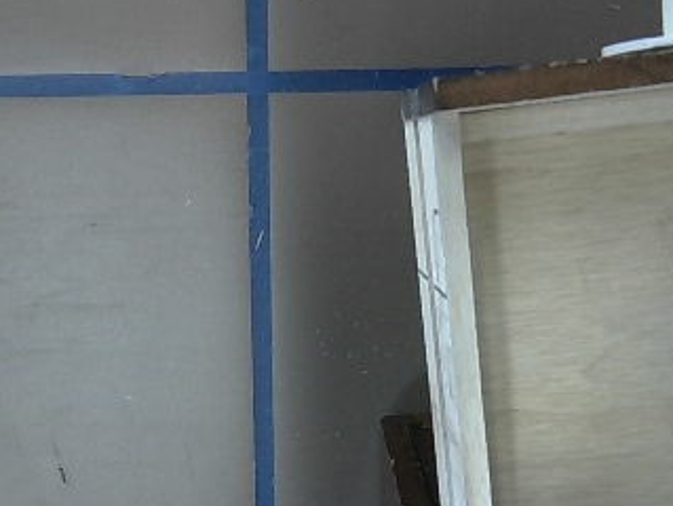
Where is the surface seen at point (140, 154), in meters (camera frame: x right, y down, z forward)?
(-0.091, -0.045, 0.453)

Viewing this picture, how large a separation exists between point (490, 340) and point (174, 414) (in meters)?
0.192

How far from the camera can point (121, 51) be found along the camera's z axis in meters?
0.442

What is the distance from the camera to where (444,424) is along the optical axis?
361 millimetres

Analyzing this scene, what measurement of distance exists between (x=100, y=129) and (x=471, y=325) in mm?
206

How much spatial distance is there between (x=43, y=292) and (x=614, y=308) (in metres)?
0.262

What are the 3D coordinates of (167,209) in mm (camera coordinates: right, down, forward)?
(-79, -20, 460)

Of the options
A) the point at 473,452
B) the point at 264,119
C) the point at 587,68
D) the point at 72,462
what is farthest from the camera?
the point at 72,462

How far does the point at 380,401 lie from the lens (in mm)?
488

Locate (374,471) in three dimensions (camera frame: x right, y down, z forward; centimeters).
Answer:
(1.9, 11.0, 49.6)

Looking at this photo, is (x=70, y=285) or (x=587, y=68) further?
(x=70, y=285)

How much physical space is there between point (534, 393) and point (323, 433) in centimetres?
15.7

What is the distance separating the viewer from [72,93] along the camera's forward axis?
444mm

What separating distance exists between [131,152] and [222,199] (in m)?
0.047

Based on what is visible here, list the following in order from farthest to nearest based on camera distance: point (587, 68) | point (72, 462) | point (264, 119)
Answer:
point (72, 462) → point (264, 119) → point (587, 68)

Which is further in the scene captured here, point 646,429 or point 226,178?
point 226,178

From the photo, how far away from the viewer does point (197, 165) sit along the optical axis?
1.495 ft

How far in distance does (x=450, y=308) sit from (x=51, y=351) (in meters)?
0.225

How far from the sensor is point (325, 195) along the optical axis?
18.21 inches

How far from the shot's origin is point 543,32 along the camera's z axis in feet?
1.481

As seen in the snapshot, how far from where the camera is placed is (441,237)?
0.327 m

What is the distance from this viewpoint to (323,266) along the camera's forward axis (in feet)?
1.544

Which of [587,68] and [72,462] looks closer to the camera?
[587,68]
